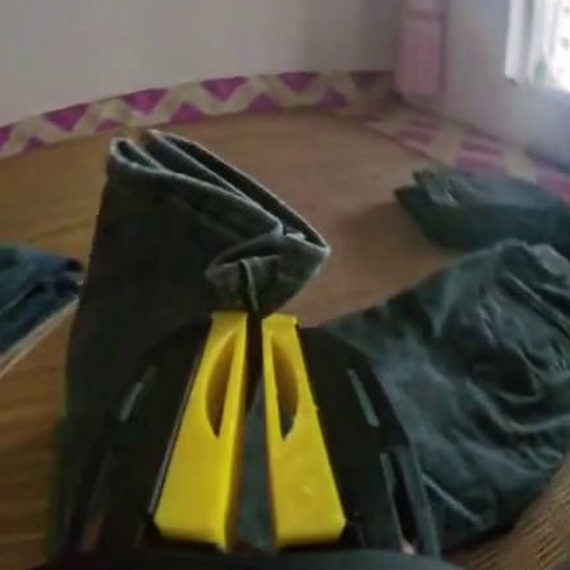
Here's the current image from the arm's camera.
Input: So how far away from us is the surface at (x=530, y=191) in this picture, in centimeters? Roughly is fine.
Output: about 88cm
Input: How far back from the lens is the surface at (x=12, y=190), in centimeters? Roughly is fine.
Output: about 125cm
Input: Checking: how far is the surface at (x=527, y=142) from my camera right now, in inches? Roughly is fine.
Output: about 62in
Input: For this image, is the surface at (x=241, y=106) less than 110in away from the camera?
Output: yes
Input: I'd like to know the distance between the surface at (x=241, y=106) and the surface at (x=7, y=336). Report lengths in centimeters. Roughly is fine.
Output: about 201cm
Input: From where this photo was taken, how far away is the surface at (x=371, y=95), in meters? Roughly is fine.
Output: about 2.30m
